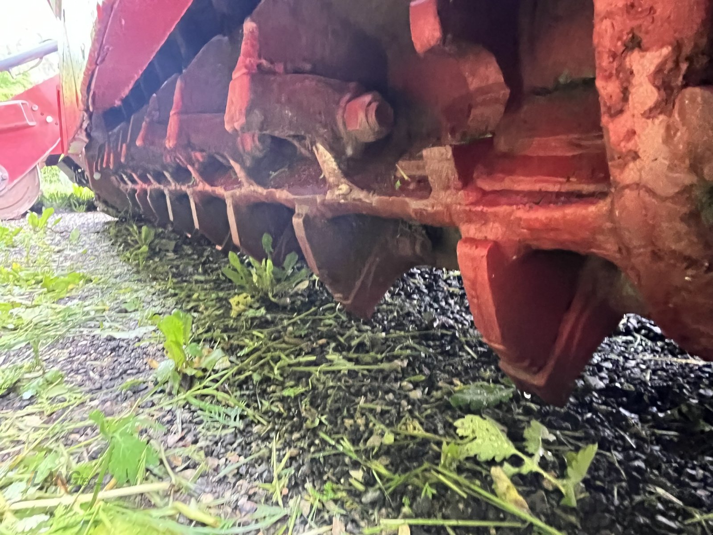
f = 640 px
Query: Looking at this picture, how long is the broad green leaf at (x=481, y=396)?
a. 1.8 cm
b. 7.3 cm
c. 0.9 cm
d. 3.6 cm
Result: d
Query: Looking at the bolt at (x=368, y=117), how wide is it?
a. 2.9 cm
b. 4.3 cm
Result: a
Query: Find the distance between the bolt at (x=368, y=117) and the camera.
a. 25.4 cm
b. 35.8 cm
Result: b
